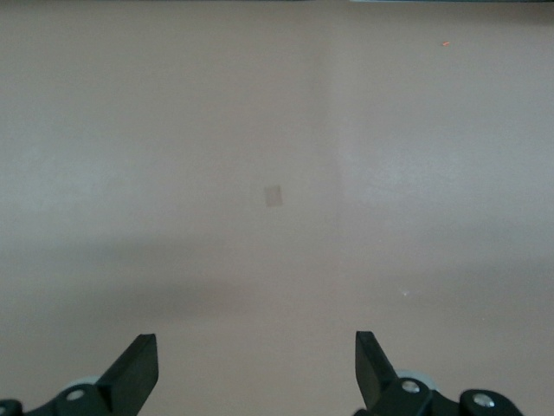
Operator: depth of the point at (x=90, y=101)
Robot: Approximately 472 millimeters
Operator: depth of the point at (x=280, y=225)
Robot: Approximately 492 millimeters
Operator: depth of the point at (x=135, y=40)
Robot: Approximately 473 millimeters
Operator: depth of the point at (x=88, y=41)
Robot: Approximately 470 millimeters
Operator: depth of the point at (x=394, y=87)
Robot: Approximately 495 millimeters
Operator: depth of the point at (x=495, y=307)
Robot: Approximately 514 millimeters
